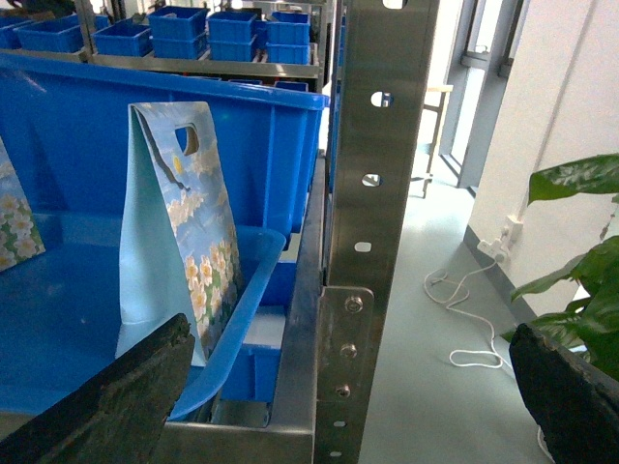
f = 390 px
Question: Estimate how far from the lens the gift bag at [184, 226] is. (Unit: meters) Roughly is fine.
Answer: 0.23 meters, roughly.

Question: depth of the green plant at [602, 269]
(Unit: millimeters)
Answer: It's about 816 millimeters away.

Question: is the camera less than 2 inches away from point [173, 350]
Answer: No

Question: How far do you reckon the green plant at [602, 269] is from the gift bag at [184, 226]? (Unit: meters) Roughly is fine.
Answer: Around 0.90 meters.

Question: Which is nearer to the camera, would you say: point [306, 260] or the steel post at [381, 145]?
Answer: the steel post at [381, 145]

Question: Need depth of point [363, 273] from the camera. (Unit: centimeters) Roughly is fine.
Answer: Around 28 centimeters.

